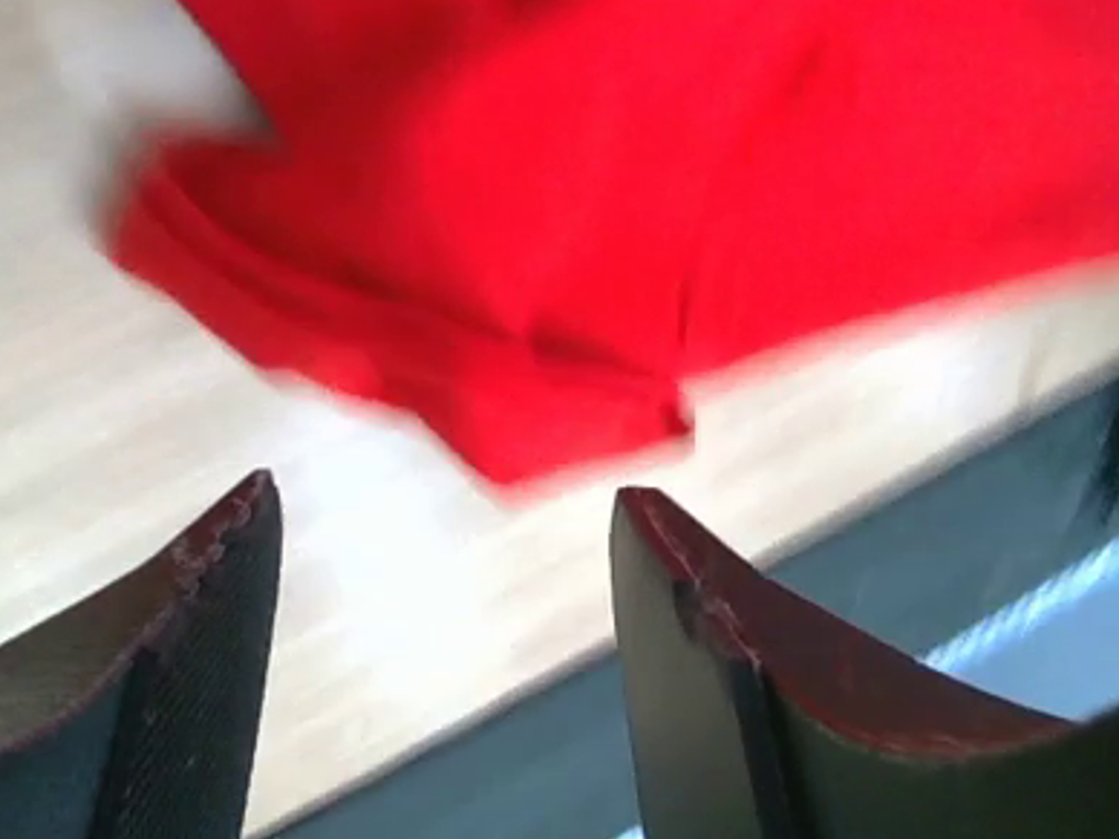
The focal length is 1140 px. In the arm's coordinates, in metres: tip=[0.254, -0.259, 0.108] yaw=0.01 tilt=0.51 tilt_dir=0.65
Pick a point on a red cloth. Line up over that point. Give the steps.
Red cloth: pixel (684, 10)
Going straight down, the gripper lands at: (286, 248)
Error right in the picture ≈ 0.089 m
Error up in the picture ≈ 0.030 m
Picture right, in the arm's axes = (cos(yaw), sin(yaw)) = (cos(0.01), sin(0.01)) = (1.000, 0.010)
Picture up, in the arm's axes = (-sin(yaw), cos(yaw)) = (-0.010, 1.000)
Move = error right × picture right + error up × picture up = 0.089 × (1.000, 0.010) + 0.030 × (-0.010, 1.000) = (0.089, 0.031) m
Goal = tip + move = (0.254, -0.259) + (0.089, 0.031) = (0.343, -0.228) m
Distance to move = √(0.089² + 0.031²) = 0.094 m
Lined up before moving (within 0.02 m)? 0.094 ≥ 0.02, so no
